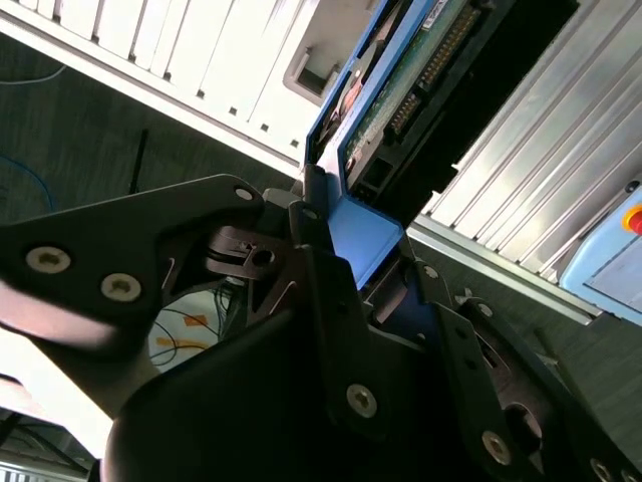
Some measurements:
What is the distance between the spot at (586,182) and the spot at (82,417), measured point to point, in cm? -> 58.3cm.
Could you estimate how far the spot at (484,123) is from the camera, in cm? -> 11.4cm.
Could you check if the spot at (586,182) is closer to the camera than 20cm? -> No.
